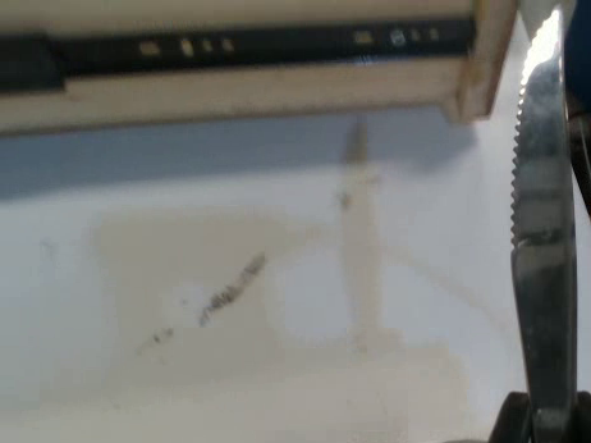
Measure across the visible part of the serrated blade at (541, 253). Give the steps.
Physical size ≈ 1.4 cm
Endpoints: (513, 253), (575, 253)
Size in the image = 575 - 513 = 62 px
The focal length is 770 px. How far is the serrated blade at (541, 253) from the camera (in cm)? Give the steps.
Depth = focal length * physical size / size in the image = 770 * 1.4 / 62 = 17.4 cm
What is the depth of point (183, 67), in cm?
35.4
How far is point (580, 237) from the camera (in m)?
0.406
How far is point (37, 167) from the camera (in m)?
0.394
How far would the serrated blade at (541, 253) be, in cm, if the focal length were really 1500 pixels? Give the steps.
Depth = focal length * physical size / size in the image = 1500 * 1.4 / 62 = 33.9 cm
